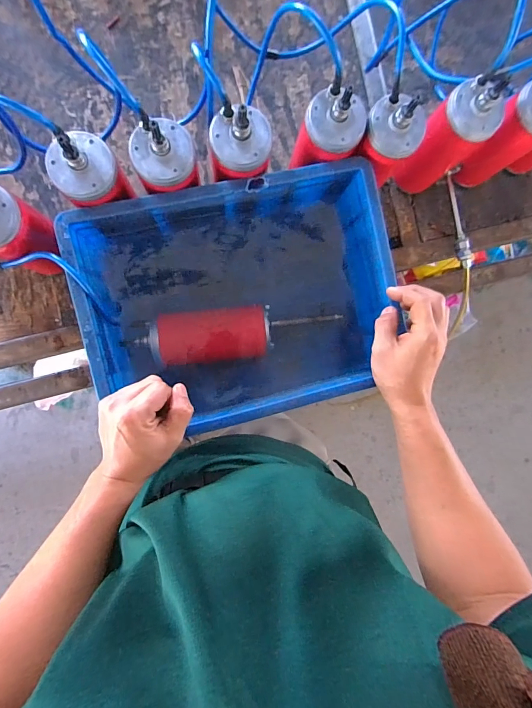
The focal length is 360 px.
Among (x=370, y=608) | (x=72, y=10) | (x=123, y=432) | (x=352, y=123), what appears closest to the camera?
(x=370, y=608)

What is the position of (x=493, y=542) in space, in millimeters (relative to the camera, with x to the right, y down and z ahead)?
(235, 195, 374)

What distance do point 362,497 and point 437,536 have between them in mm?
95

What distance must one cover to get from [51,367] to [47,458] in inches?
24.12

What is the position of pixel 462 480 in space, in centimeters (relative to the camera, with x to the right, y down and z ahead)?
(21.9, 14.0, 40.2)

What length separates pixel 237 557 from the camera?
0.28 metres

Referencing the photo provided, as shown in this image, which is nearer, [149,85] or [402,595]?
[402,595]

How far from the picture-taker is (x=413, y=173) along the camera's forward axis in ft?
1.93

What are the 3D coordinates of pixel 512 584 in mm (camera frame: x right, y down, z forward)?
(244, 229, 359)

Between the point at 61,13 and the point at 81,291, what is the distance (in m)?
0.46

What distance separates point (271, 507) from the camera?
0.33m

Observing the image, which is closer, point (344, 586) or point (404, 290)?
point (344, 586)

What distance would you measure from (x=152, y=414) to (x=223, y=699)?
0.25 meters

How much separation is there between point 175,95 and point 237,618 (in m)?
0.68

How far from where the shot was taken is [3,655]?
0.30m

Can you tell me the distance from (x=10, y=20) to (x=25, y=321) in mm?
446

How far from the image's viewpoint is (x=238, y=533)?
1.012 feet

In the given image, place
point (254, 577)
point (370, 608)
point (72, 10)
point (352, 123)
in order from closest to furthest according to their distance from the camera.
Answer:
point (370, 608) → point (254, 577) → point (352, 123) → point (72, 10)

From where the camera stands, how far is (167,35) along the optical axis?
0.56 metres

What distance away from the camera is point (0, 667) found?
0.961 feet

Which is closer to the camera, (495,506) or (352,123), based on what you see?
(352,123)

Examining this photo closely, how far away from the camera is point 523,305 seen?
57.00 inches

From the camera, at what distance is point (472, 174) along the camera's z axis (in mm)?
592
